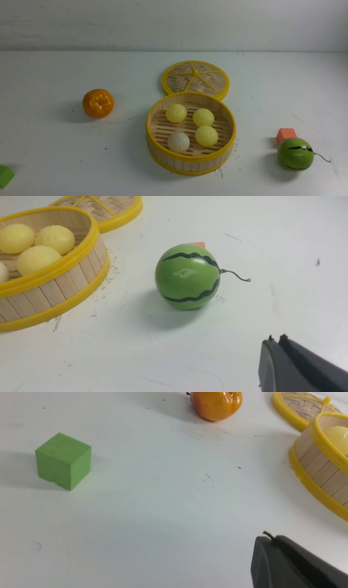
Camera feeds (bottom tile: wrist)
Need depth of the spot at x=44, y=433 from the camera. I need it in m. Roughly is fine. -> About 0.29 m.
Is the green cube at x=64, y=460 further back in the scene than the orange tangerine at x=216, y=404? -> No.
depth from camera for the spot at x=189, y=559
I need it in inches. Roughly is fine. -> About 9 in.
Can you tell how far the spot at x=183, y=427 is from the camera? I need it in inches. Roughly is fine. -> About 15 in.
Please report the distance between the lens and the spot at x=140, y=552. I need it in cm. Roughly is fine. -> About 22 cm.
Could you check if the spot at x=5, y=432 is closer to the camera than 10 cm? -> No.
